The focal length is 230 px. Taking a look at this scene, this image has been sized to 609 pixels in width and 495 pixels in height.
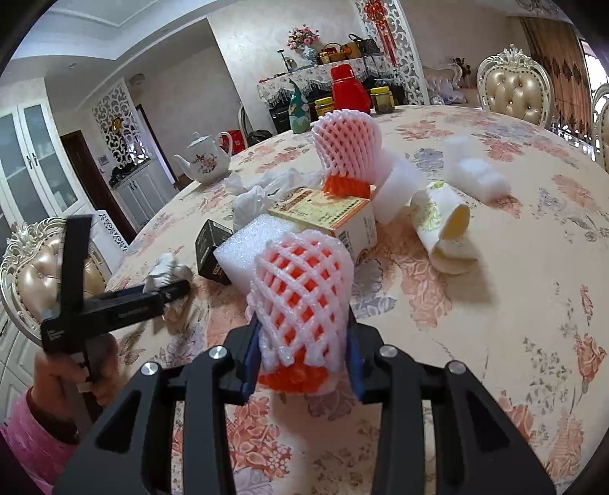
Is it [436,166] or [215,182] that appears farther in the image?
[215,182]

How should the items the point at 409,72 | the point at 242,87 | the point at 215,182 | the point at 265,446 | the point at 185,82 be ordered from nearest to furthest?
the point at 265,446
the point at 215,182
the point at 409,72
the point at 242,87
the point at 185,82

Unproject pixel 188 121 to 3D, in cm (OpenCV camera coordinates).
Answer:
(-200.7, -222.9, 324.2)

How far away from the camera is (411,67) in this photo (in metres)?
1.693

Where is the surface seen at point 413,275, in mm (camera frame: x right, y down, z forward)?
(92, 21, 182)

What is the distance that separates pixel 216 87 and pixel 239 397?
4.251 m

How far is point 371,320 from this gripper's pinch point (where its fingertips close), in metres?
0.061

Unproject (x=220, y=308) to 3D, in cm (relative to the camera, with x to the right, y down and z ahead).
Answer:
(-8.6, 5.9, 22.4)

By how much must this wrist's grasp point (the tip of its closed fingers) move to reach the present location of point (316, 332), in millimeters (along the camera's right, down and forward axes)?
(4, -1, -34)

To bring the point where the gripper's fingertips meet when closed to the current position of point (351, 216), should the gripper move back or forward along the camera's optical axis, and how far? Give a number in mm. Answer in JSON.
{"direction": "forward", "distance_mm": 60}

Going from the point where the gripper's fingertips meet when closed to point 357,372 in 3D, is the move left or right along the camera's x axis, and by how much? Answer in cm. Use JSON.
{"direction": "right", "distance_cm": 1.7}

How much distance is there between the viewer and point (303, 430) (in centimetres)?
11.4

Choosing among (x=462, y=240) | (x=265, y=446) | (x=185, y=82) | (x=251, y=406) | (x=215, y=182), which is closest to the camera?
(x=265, y=446)

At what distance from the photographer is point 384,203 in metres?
0.199

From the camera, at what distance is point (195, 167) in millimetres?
624

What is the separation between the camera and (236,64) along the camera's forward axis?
2065 millimetres

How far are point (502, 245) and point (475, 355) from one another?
0.393ft

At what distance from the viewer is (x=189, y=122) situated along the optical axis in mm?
3262

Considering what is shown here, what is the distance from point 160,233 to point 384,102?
88.4 centimetres

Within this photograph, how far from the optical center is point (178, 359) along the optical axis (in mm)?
183

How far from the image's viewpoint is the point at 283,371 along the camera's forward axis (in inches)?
3.70

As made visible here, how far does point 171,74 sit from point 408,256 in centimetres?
458.8

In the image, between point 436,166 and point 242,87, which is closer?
point 436,166

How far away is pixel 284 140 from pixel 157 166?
9.706 ft

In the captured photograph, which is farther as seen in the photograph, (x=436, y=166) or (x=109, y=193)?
(x=109, y=193)

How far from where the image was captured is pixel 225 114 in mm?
3263

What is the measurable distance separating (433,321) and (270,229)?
0.519ft
